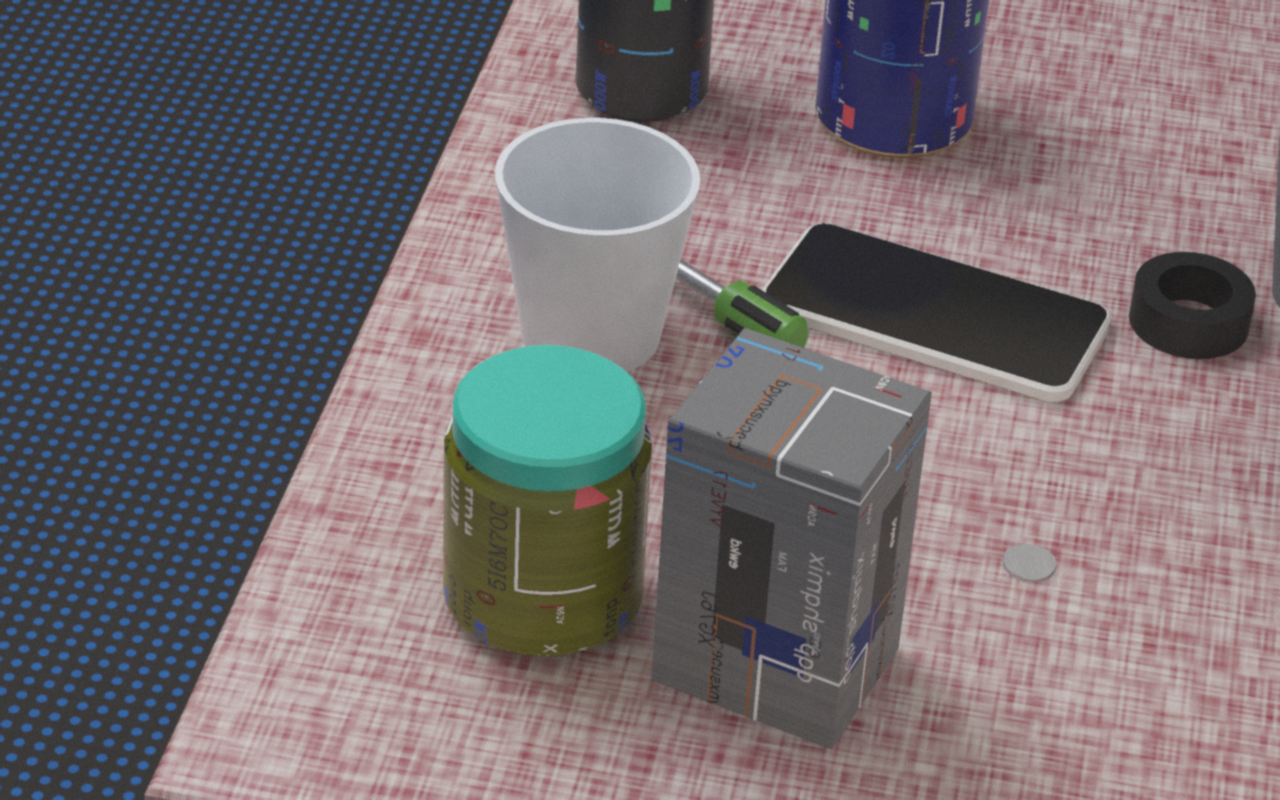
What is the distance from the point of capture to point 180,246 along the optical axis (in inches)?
100.09

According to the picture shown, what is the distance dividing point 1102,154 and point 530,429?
0.43m

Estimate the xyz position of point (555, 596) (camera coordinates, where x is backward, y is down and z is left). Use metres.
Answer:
(-1.162, 0.072, 0.031)

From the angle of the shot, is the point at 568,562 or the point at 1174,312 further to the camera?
the point at 1174,312

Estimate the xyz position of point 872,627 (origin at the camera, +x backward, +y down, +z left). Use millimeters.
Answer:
(-1152, 83, -84)

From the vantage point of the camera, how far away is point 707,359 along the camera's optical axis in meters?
1.33

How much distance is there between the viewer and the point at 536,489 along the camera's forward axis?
1.13m

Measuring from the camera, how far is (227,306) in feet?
8.15

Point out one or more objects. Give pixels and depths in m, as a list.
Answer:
- phone (941, 311): 1.354 m
- jar (546, 500): 1.136 m

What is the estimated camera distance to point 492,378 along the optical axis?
3.811ft

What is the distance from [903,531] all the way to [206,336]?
1377 mm

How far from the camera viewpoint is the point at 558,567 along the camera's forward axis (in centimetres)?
115.3

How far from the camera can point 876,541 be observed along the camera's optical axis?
1.12 meters

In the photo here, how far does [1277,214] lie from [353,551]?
1.402 ft

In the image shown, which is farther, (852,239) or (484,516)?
(852,239)

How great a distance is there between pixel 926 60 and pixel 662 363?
20.2cm

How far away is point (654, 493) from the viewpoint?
4.149 ft

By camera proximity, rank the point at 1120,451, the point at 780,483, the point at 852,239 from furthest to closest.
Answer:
1. the point at 852,239
2. the point at 1120,451
3. the point at 780,483
